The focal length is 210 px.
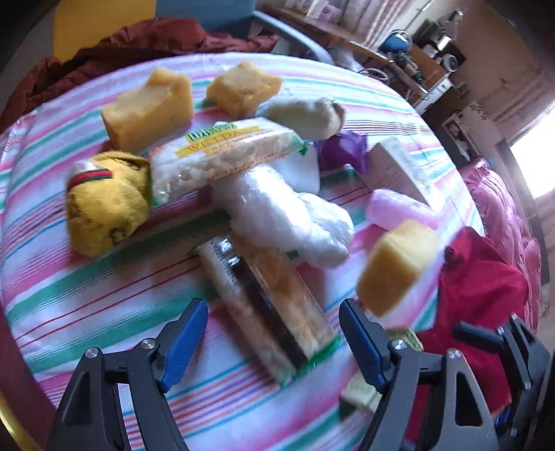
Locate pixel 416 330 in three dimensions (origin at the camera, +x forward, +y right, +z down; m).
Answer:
(0.165, 0.144, 0.088)

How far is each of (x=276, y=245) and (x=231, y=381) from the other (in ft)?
0.29

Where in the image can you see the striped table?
[86, 312]

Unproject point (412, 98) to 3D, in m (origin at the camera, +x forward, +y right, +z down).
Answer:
(1.255, 1.238, -1.273)

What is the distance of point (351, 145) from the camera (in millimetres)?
180

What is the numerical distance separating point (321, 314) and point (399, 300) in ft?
0.17

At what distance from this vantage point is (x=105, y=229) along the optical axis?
0.09 metres

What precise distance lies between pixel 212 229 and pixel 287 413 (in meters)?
0.14

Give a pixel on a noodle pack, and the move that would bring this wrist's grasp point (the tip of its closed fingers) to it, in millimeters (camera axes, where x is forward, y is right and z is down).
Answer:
(222, 152), offset (-17, -29, -87)

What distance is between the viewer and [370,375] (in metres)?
0.07

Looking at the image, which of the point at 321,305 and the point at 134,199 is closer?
the point at 134,199

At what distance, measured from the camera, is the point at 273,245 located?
11.8 centimetres

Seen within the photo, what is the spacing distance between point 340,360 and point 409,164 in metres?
0.19

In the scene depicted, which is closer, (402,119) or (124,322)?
(124,322)

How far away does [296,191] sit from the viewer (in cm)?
15.9

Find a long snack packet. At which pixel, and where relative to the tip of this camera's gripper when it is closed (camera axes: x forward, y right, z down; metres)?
(267,298), offset (-0.012, -0.003, -0.003)

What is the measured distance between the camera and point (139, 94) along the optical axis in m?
0.12

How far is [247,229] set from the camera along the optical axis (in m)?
0.12

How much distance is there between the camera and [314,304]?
0.415ft

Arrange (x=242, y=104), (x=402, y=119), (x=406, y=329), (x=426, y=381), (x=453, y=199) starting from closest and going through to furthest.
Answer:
(x=426, y=381)
(x=406, y=329)
(x=242, y=104)
(x=453, y=199)
(x=402, y=119)

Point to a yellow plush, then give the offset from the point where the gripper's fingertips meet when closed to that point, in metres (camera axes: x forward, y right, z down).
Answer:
[103,205], offset (-0.045, -0.089, -0.054)
